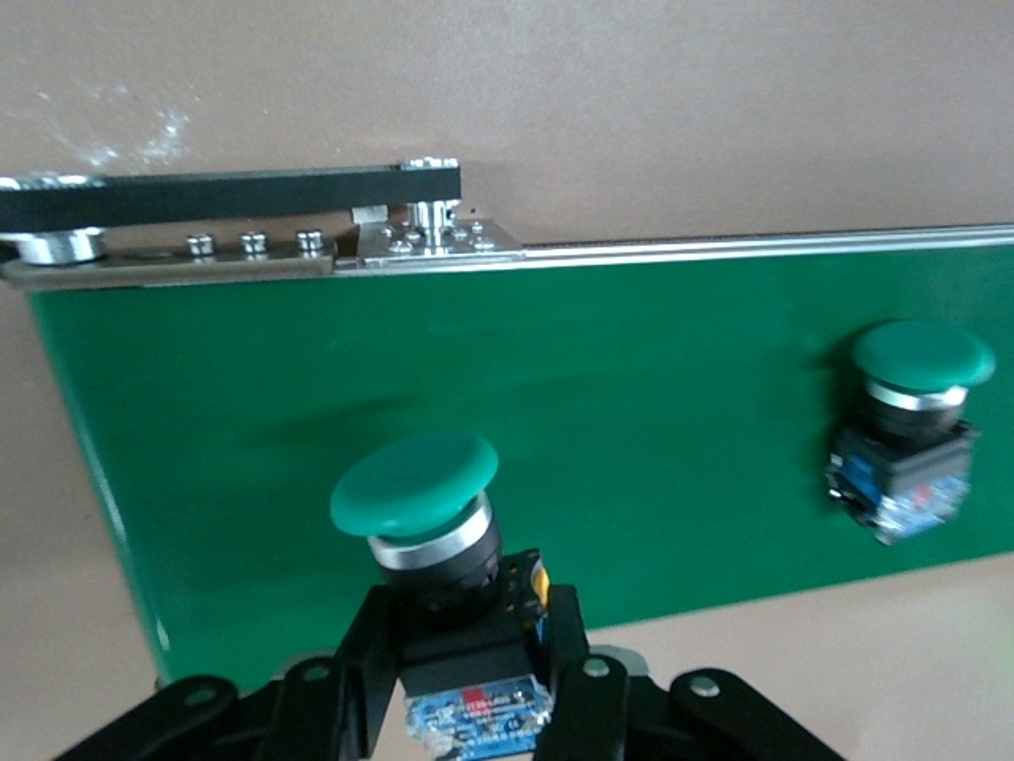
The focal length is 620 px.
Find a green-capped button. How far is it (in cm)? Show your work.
Location: (414, 484)
Edge pixels: (332, 514), (496, 459)
Size in the image = √((496 - 332)² + (514 - 459)²) = 173 px
Physical size ≈ 3.9 cm
Distance = focal length × physical size / size in the image = 620 × 3.9 / 173 = 14.0 cm
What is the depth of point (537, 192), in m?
0.24
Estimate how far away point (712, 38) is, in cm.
23.2
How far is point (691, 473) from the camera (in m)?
0.22
